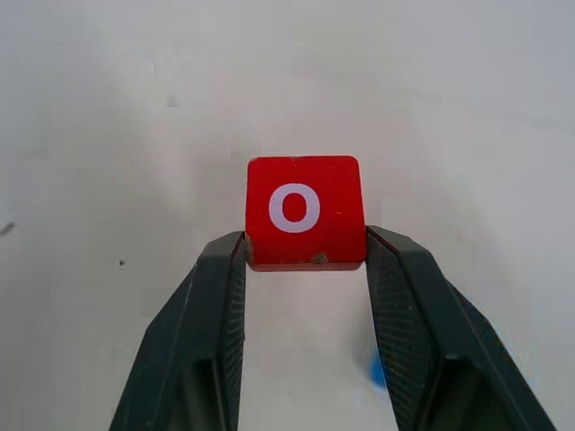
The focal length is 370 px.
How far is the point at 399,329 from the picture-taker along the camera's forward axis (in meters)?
0.073

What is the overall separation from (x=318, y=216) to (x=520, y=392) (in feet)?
0.188

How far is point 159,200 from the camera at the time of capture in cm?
15.2

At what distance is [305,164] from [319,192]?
0.033ft

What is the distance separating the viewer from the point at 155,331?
0.065 metres

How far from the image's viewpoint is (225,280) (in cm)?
7.1

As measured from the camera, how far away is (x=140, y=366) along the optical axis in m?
0.060

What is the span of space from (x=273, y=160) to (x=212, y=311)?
0.056m

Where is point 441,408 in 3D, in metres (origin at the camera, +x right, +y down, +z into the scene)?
(0.026, 0.033, 0.062)

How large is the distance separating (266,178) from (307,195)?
0.043 ft

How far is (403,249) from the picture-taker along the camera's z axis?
0.256ft

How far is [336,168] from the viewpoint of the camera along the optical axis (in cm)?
10.6

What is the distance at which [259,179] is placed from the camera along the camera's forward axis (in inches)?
4.16

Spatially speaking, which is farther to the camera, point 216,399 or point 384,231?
point 384,231

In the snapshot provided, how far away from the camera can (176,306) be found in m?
0.068

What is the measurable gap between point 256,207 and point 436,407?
0.063 meters

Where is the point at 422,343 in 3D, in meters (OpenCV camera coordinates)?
(0.023, 0.022, 0.063)

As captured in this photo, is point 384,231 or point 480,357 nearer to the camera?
point 480,357

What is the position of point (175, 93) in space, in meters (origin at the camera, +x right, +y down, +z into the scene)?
(-0.054, -0.059, 0.178)

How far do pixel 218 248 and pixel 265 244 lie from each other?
0.057ft
